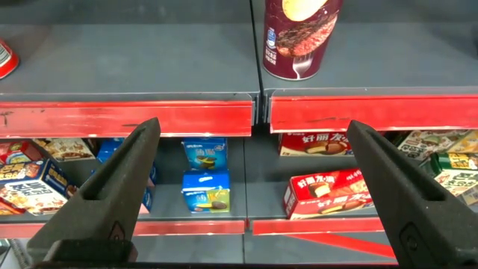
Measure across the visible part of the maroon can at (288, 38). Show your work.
Physical size ≈ 6.2 cm
Edges: (263, 38), (327, 40)
Size in the image = √((327 − 263)² + (40 − 38)²) = 64 px
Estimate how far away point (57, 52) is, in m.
0.296
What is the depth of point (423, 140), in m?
0.579
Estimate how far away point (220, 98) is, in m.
0.259
